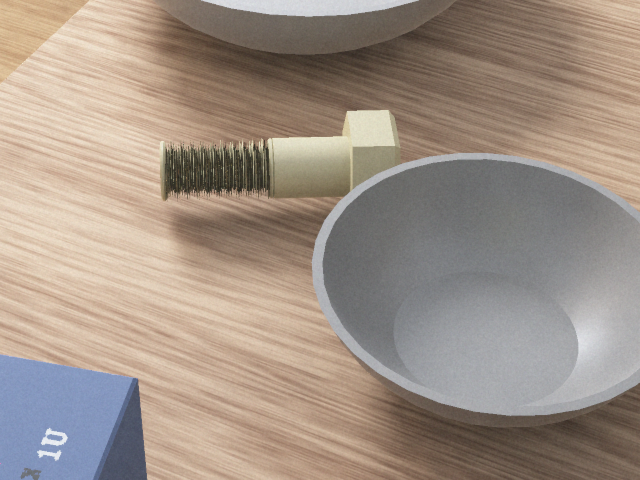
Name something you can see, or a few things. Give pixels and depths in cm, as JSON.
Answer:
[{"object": "bolt", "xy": [287, 162], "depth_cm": 41.6}]

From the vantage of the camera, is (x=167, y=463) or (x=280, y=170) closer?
(x=167, y=463)

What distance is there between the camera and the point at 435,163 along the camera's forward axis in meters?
0.406

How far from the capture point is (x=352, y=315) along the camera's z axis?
38.0cm

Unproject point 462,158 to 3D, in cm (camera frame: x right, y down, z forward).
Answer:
(4.4, -2.5, 40.8)

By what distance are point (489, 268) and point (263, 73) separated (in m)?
0.128

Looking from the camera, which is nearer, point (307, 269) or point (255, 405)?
point (255, 405)

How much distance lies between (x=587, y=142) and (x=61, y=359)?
7.85 inches

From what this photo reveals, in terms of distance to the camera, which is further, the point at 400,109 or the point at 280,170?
the point at 400,109

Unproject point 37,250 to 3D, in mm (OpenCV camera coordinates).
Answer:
(-89, 3, 417)

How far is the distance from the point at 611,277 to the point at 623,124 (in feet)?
0.320

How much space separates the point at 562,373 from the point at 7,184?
0.191 m

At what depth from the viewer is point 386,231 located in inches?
15.86

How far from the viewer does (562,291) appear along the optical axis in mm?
403

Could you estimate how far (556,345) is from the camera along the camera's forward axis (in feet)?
1.276

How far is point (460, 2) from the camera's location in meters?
0.528

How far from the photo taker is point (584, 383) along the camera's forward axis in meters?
0.374

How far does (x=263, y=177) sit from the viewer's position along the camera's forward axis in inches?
16.46
